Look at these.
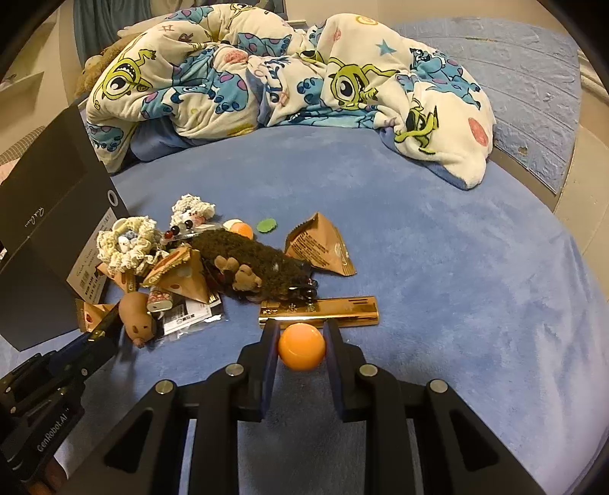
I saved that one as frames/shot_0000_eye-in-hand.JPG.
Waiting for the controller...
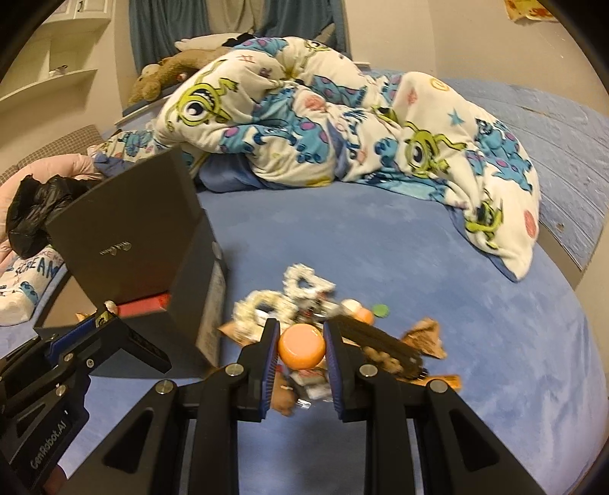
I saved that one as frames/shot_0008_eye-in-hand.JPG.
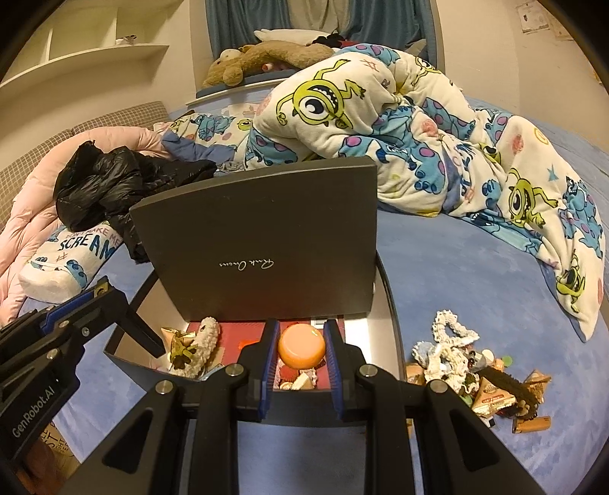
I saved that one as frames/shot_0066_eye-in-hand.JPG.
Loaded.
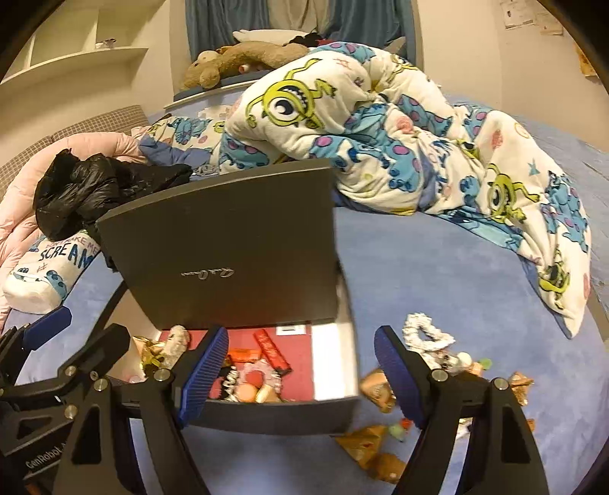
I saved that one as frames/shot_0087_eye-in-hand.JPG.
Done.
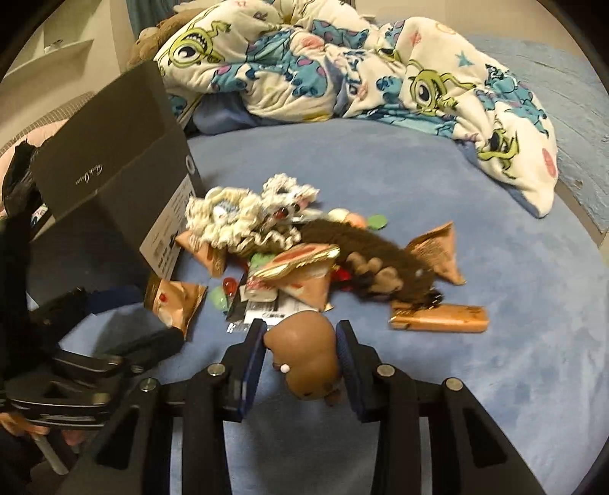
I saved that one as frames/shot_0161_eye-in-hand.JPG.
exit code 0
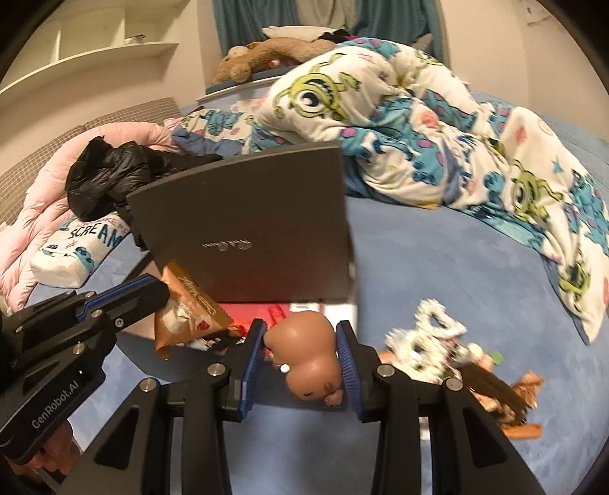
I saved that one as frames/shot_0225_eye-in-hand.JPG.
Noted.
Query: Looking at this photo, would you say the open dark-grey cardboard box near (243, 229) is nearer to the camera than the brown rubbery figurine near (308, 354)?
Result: No.
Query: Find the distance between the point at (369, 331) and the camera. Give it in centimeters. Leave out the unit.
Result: 30.0
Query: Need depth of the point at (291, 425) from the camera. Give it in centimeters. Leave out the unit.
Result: 21.3
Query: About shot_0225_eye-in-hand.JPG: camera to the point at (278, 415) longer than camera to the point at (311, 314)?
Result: Yes.
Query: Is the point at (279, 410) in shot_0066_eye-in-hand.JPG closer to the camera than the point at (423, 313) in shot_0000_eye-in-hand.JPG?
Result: No.
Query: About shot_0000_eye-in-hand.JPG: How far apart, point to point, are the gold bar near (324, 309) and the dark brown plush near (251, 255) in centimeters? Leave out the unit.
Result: 5.9
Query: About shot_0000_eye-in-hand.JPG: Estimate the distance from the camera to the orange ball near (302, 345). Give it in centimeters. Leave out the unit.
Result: 10.4
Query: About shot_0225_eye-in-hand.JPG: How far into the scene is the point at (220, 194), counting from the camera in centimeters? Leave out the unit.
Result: 25.2
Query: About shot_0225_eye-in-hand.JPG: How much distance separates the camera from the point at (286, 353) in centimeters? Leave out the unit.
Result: 9.8
